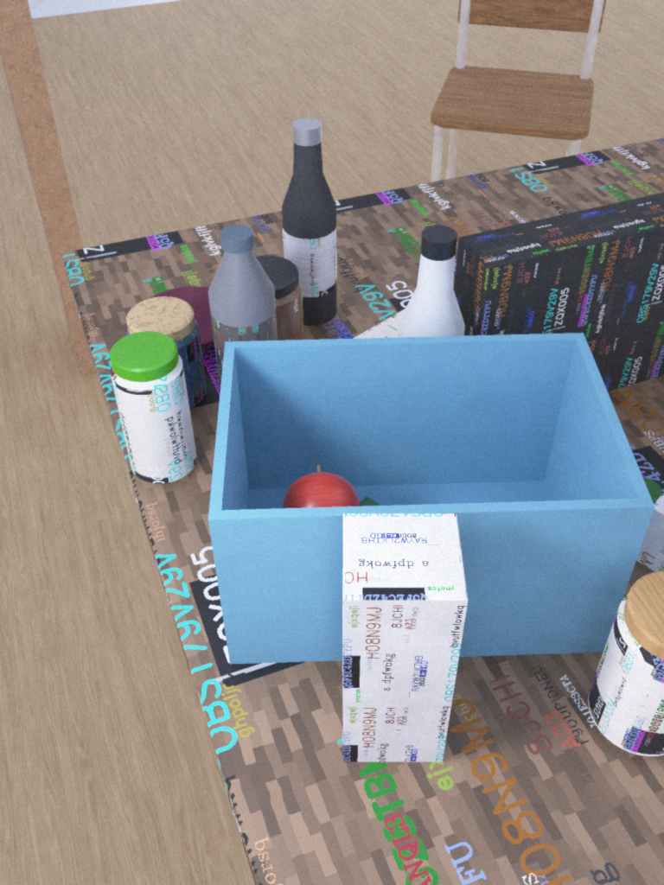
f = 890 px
- Please compute the straight-line distance between the point at (357, 641) and the box seen at (400, 633). Give it in mm. A rough figure will do. Say it as you would aloud.
- Twenty-seven millimetres
- I want the one farther from the camera, the jar seen at (153, 406) or the box seen at (400, 633).
- The jar
- Which is farther from the spot the photo was taken from, the point at (357, 641) or the bottle seen at (311, 225)?
- The bottle seen at (311, 225)
- The point at (169, 327) closer than 1600 millimetres to the lens? Yes or no?
- Yes
- Roughly how far is the bottle seen at (311, 225) from the jar seen at (153, 406) in the actual scene, in mm? A rough figure will do. Say it as you would aloud.
- Three hundred millimetres
- Estimate the distance between the camera and the point at (495, 598). Give it in mm. A rough figure will do. Say it as you would aloud.
- Six hundred fifty-nine millimetres
- Tell me which of the point at (41, 769) and the point at (229, 457) is more distant from the lens.
- The point at (41, 769)
